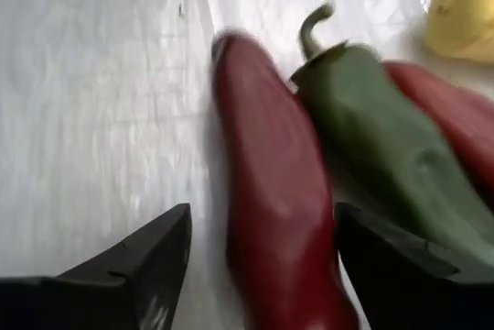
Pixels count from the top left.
Which direction, right or left, do you sweep the green pepper seen at (387, 140) to get it closer to the gripper, as the camera sees it?

Left

Should I tell a person facing the camera to turn to their right from the long dark red pepper seen at (281, 248) to find the green pepper seen at (387, 140)?

No

